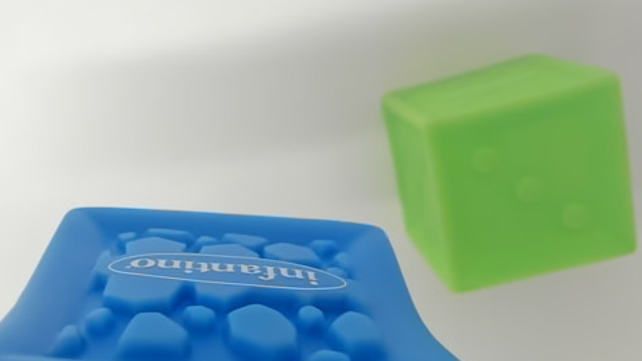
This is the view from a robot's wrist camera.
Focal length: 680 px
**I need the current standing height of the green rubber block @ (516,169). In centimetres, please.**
Its top is 5.3 cm up.

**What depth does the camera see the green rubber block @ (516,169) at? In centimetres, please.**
Roughly 18.8 cm.

